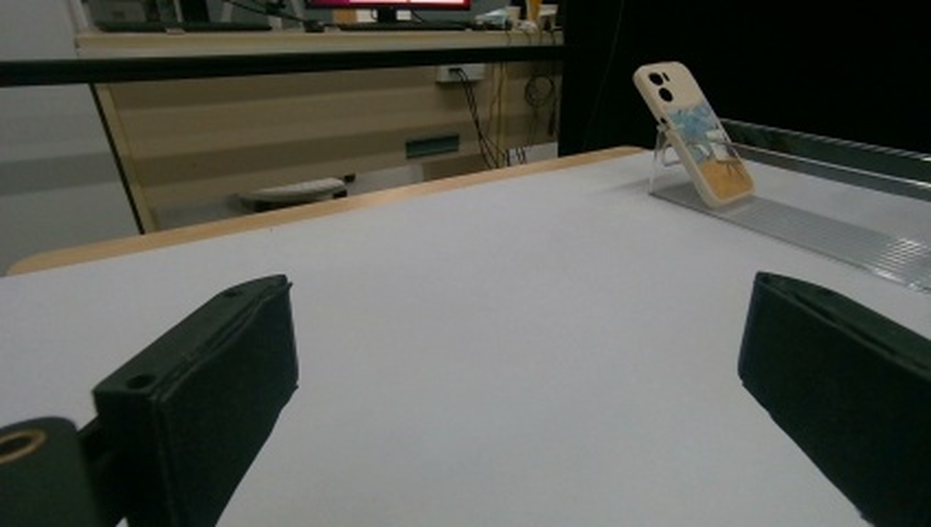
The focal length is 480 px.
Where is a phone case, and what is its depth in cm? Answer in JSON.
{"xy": [664, 82], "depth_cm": 50.5}
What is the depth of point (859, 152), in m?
0.416
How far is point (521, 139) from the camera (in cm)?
185.6
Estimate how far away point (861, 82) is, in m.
0.910
